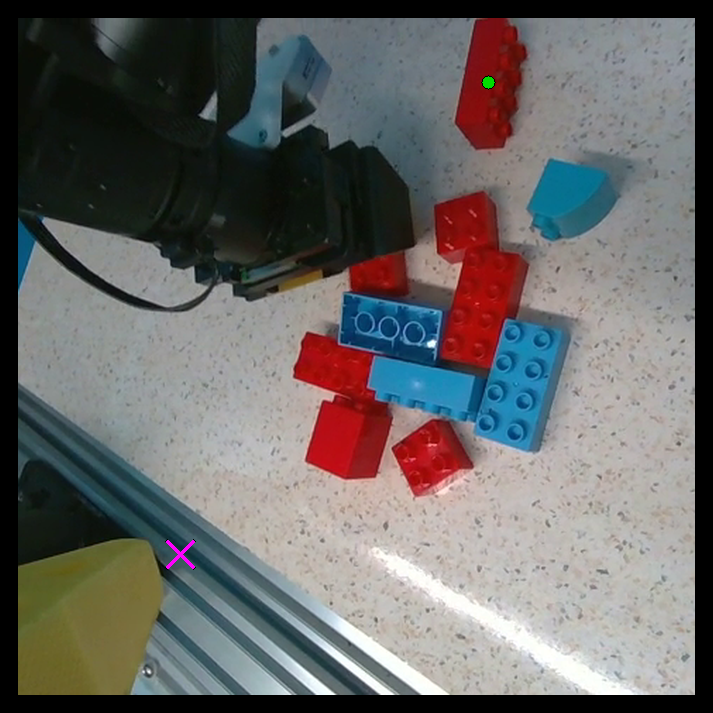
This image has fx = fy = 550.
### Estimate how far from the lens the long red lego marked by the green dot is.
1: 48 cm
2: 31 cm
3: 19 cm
2

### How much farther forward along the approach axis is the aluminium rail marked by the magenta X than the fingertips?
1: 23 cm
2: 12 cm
1

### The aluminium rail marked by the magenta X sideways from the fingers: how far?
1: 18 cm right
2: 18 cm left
2

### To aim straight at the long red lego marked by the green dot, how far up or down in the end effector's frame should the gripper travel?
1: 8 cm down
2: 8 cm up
2

